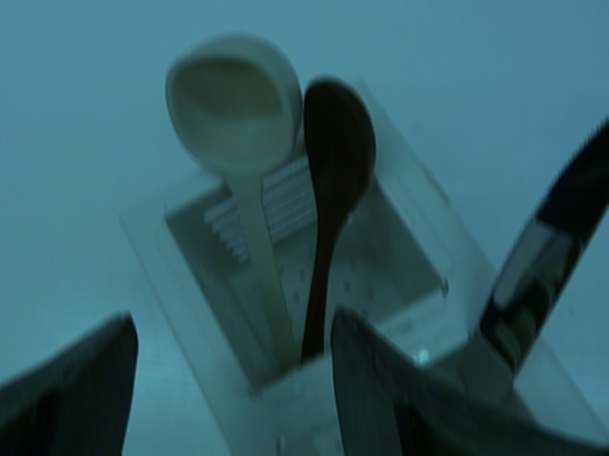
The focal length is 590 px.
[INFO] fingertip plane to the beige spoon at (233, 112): 0.084 m
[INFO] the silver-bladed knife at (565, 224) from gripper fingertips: 0.090 m
